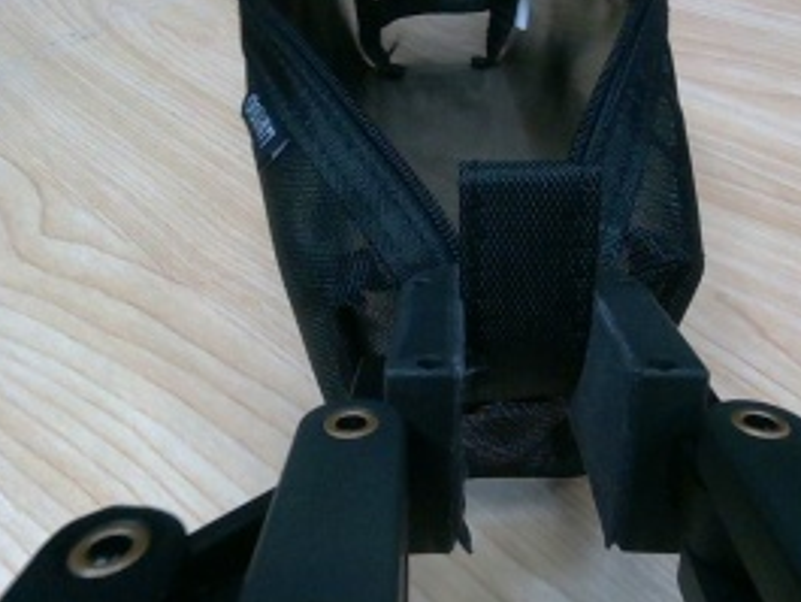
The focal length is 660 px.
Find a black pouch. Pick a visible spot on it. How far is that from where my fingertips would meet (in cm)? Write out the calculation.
Where the fingertips would meet: at (504, 331), depth ≈ 11.2 cm
Black pouch: at (463, 107), depth ≈ 24.4 cm
Ahead = object depth - fingertip depth = 24.4 - 11.2 = 13.2 cm
Right of the fingertips ≈ -0.5 cm
Down from the fingertips ≈ -7.5 cm
Straight-line distance = √(ahead² + right² + down²) = √(13.2² + (-0.5)² + (-7.5)²) = 15.2 cm
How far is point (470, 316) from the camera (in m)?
0.090
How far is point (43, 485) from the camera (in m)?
0.159
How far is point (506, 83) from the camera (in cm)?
25.6
